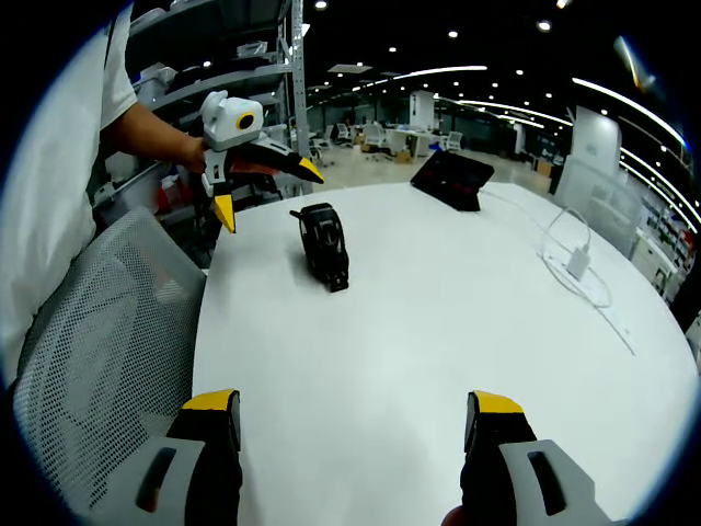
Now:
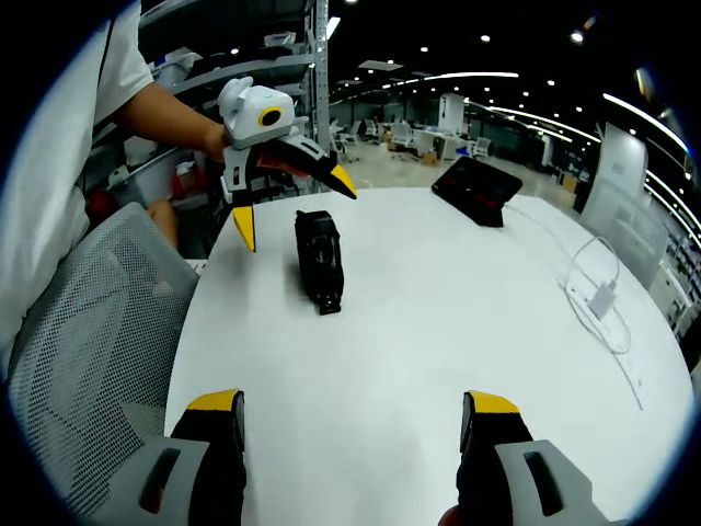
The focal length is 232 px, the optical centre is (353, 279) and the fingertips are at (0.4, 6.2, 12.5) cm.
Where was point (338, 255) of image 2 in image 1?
[342, 239]
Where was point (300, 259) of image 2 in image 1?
[305, 247]
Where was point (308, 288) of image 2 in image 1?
[316, 271]
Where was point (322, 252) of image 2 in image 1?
[330, 235]
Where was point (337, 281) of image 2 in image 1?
[343, 261]
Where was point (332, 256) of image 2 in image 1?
[337, 239]
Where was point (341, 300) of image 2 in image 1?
[346, 279]
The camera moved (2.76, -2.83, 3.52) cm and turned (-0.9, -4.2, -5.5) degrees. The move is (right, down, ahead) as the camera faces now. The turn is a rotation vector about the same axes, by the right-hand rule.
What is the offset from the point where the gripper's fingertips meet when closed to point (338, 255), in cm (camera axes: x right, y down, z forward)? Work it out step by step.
Same point in image 1: (342, 239)
Lens distortion: small
With the camera's turn undone = (342, 239) rotated by (0.9, 4.2, 5.5) degrees = (363, 235)
Parallax in x = 363 - 338 = 25 px
Pixels from centre = 363 - 353 = 10 px
Depth = (focal length × move right - pixels from centre × move ahead) / parallax = (232 × 2.76 - 10 × 3.52) / 25 = (640.32 - 35.2) / 25 = 605.12 / 25 = 24.2 cm
Right of the camera = (x - centre x) × depth / focal length = (338 - 353) × 24.2 / 232 = -1.6 cm
Down from the camera = (y - centre y) × depth / focal length = (255 - 279) × 24.2 / 232 = -2.5 cm
Offset = (right, down, depth) - fingertips = (-1.6, -2.5, 24.2) - (0.4, 6.2, 12.5) = (-2.0, -8.7, 11.7) cm
Between the fingers? no
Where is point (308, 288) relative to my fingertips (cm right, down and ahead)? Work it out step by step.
Same point in image 1: (316, 271)
Lens distortion: small
With the camera's turn undone = (316, 271) rotated by (0.9, 4.2, 5.5) degrees = (334, 265)
Parallax in x = 334 - 308 = 26 px
Pixels from centre = 334 - 353 = -19 px
Depth = (focal length × move right - pixels from centre × move ahead) / parallax = (232 × 2.76 - (-19) × 3.52) / 26 = (640.32 - (-66.88)) / 26 = 707.2 / 26 = 27.2 cm
Right of the camera = (x - centre x) × depth / focal length = (308 - 353) × 27.2 / 232 = -5.3 cm
Down from the camera = (y - centre y) × depth / focal length = (288 - 279) × 27.2 / 232 = 1.1 cm
Offset = (right, down, depth) - fingertips = (-5.3, 1.1, 27.2) - (0.4, 6.2, 12.5) = (-5.7, -5.1, 14.7) cm
Between the fingers? no
